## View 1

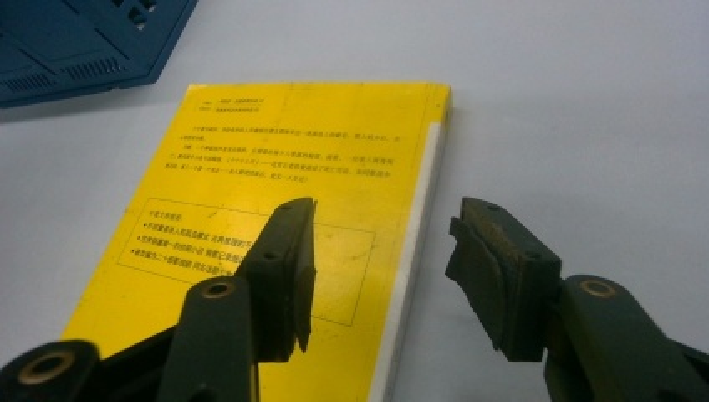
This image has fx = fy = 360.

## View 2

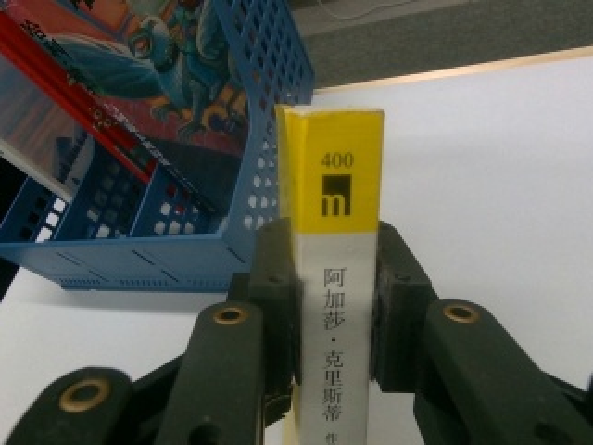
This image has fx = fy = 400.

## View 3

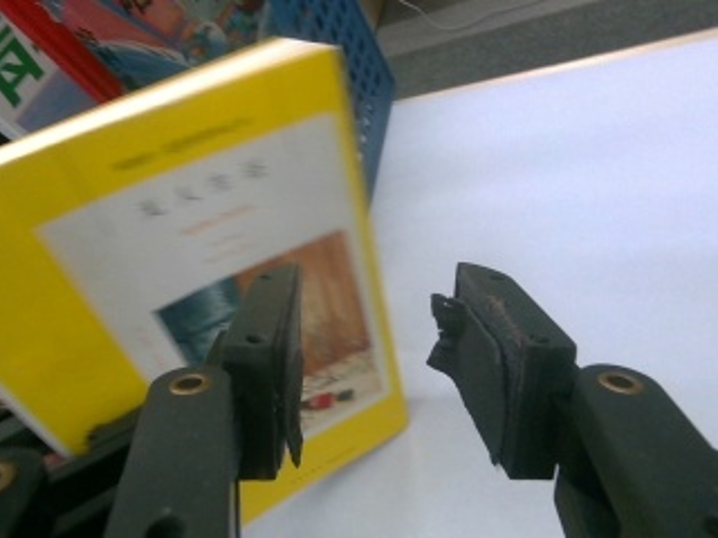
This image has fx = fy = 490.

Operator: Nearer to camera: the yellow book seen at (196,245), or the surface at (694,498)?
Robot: The surface at (694,498)
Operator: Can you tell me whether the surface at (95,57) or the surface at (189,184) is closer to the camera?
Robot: The surface at (189,184)
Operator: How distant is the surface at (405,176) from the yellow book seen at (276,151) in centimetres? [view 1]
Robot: About 6.1 centimeters
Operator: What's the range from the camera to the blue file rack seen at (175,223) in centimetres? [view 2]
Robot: About 35.0 centimeters
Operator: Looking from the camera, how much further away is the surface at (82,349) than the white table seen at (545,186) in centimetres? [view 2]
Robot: About 7.2 centimeters
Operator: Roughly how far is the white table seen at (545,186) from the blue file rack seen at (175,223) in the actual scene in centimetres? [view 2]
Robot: About 29.4 centimeters
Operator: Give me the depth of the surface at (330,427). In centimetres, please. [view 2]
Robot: About 8.9 centimeters
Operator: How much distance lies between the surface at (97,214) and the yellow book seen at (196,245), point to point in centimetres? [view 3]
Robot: About 3.3 centimeters
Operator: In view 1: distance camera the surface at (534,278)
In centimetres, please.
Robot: About 6.9 centimeters
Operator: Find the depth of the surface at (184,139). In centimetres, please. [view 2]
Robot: About 32.6 centimeters
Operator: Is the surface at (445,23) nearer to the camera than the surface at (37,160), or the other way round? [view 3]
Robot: The surface at (37,160)
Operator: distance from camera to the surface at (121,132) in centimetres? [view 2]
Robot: About 32.6 centimeters
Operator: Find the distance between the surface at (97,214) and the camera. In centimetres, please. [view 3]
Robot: About 14.8 centimeters
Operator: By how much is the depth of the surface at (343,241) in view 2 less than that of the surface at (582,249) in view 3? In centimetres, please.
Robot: 22.6 centimeters
